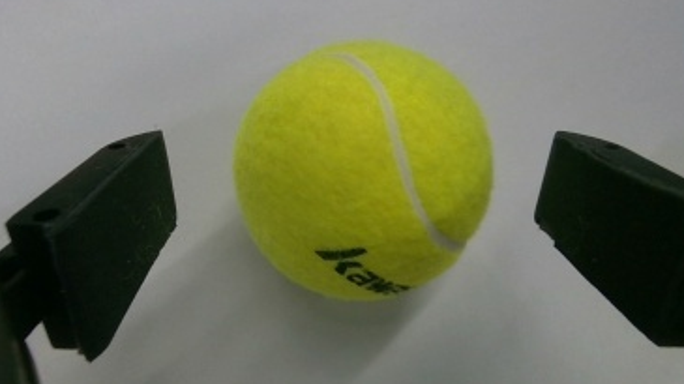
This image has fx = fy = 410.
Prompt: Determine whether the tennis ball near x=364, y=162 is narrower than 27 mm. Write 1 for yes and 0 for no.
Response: 0

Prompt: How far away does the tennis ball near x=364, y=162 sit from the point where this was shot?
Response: 0.078 m

